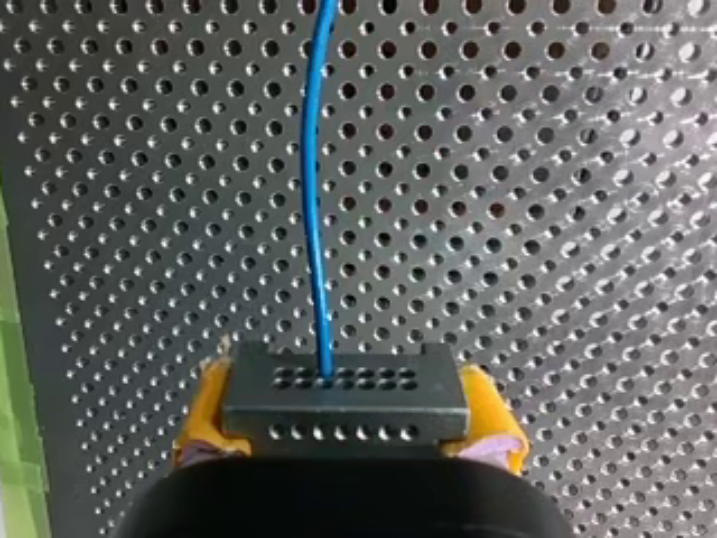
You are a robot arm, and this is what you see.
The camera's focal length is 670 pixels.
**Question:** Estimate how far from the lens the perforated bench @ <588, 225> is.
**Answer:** around 35.9 cm

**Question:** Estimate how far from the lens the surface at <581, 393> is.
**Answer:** around 39.8 cm

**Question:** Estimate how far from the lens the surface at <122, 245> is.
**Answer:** around 40.6 cm

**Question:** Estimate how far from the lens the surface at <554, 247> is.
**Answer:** around 36.6 cm

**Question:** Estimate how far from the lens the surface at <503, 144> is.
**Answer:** around 34.9 cm

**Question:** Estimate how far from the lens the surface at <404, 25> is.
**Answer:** around 33.4 cm

